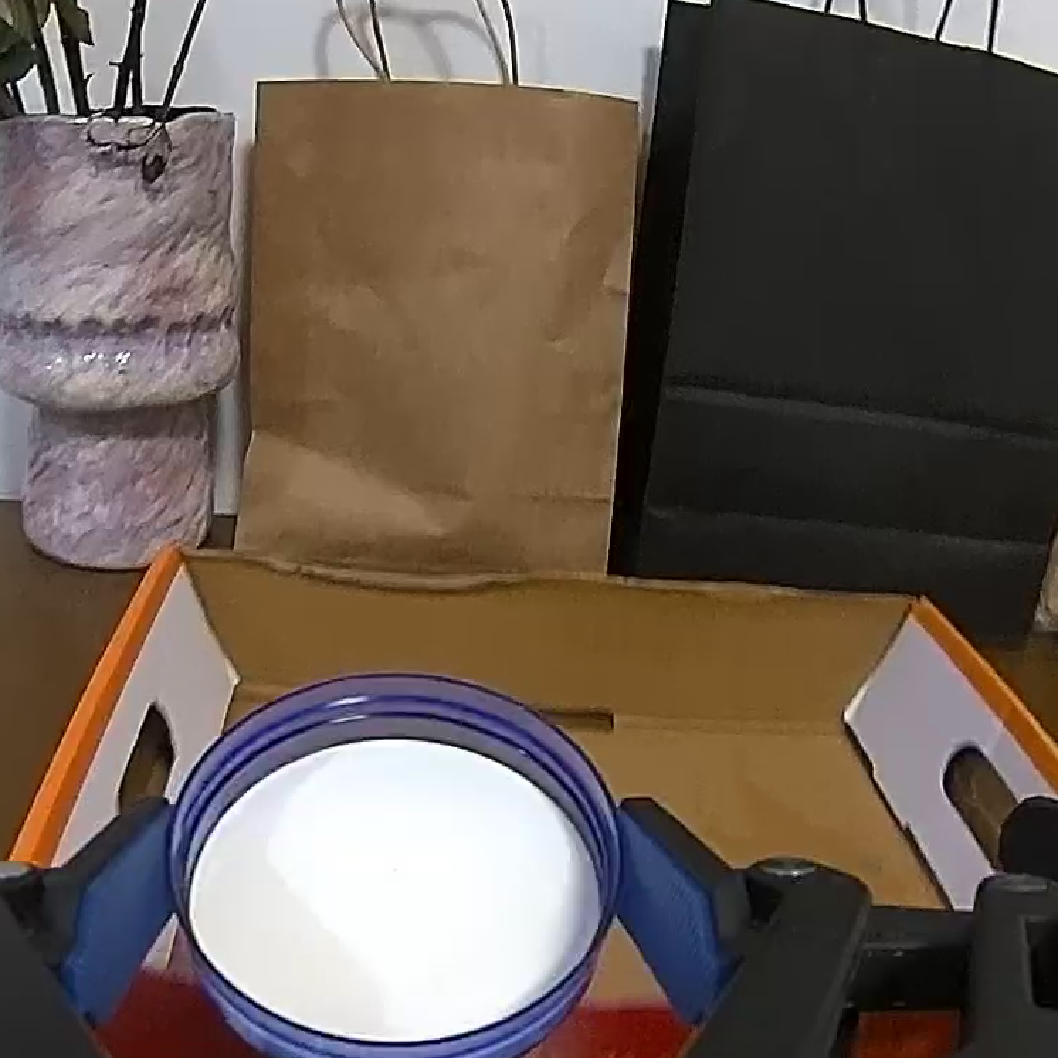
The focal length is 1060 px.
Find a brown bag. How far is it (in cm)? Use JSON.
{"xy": [441, 237], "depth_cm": 53.0}
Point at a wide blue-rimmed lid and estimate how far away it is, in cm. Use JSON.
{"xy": [346, 711], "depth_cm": 16.1}
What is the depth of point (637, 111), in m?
0.514
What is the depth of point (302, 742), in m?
0.159
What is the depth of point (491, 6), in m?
0.532
